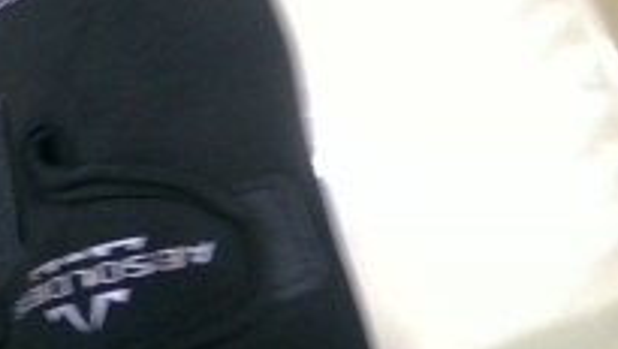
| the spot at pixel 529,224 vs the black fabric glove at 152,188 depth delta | 4 centimeters |
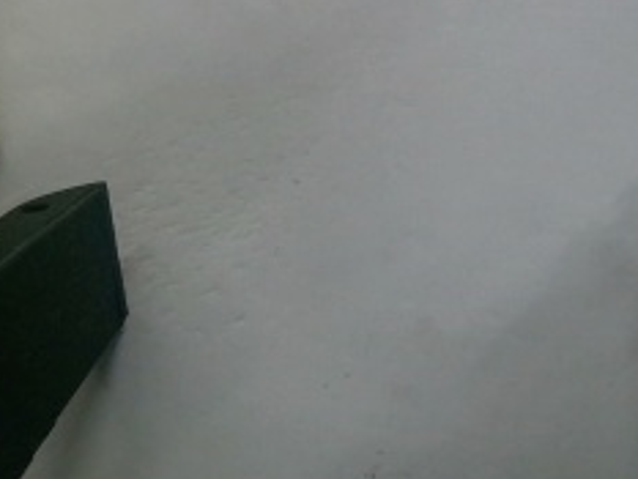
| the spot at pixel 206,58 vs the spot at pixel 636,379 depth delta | 3 centimeters |
